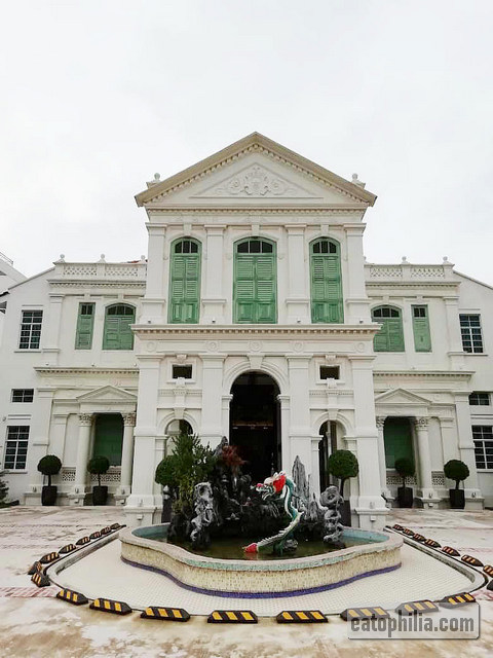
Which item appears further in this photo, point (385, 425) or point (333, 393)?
point (385, 425)

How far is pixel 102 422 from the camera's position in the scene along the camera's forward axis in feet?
73.4

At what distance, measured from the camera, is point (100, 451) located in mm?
22000

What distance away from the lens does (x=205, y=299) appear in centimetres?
1623

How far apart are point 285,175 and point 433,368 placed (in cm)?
1123

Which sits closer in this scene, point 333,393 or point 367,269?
point 333,393

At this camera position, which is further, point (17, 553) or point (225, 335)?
point (225, 335)

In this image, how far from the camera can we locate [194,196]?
1723 cm

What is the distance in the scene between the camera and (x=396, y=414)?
20.8 meters

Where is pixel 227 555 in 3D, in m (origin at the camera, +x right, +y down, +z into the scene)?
(-0.38, 4.51, 9.51)

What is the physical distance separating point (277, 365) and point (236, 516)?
5.48 m

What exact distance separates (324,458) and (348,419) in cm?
412

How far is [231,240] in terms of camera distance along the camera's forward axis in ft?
56.0

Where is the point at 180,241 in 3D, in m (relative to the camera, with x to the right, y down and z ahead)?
(-2.38, -3.15, 17.14)

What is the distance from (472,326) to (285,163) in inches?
492

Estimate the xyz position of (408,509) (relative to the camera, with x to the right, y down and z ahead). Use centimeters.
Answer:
(676, 753, 1995)

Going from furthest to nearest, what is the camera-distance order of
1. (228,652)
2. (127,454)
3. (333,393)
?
(127,454) > (333,393) > (228,652)

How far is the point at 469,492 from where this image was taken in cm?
2042

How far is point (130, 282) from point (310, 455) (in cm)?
1281

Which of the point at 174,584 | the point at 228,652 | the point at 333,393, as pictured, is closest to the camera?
the point at 228,652

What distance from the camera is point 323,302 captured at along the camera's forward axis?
647 inches

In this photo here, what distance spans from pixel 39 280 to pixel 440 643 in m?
22.6

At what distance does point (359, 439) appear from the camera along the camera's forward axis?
15.0 meters
